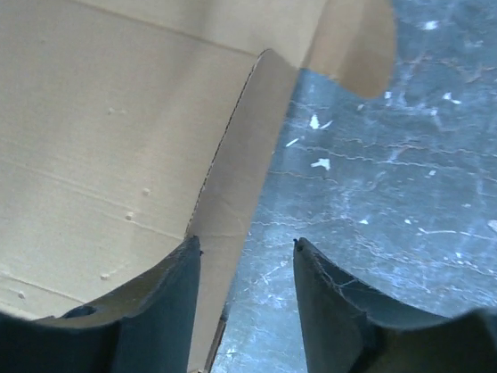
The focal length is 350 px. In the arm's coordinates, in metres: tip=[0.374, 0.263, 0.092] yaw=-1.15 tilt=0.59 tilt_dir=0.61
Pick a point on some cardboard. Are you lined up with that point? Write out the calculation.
Cardboard: pixel (110, 150)
Where the gripper would land: (262, 196)
Error right in the picture: about -0.084 m
Error up in the picture: about 0.032 m
Picture right, in the arm's axes = (cos(yaw), sin(yaw)) = (cos(-1.15), sin(-1.15)) = (0.408, -0.913)
Picture up, in the arm's axes = (-sin(yaw), cos(yaw)) = (0.913, 0.408)
Move = error right * picture right + error up * picture up = -0.084 * (0.408, -0.913) + 0.032 * (0.913, 0.408) = (-0.005, 0.090) m
Target = tip + move = (0.374, 0.263) + (-0.005, 0.090) = (0.369, 0.353) m
Length of the move = sqrt((-0.005)^2 + 0.090^2) = 0.090 m
Lined up (within 0.02 m)? 0.090 >= 0.02, so no
